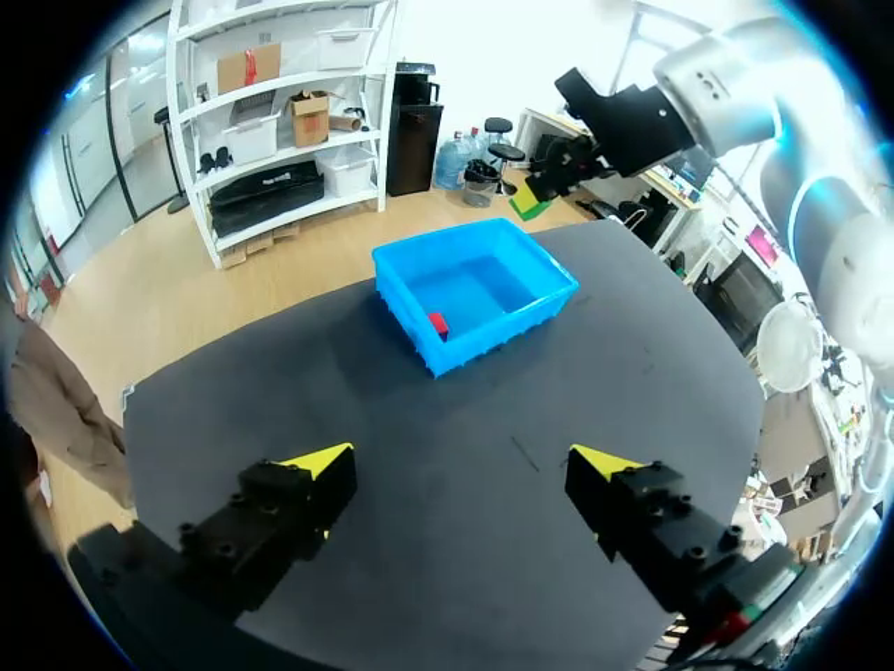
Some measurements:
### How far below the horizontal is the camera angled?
About 53 deg

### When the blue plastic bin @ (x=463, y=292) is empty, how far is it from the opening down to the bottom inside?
About 7 cm

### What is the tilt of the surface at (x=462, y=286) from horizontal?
About 3 deg

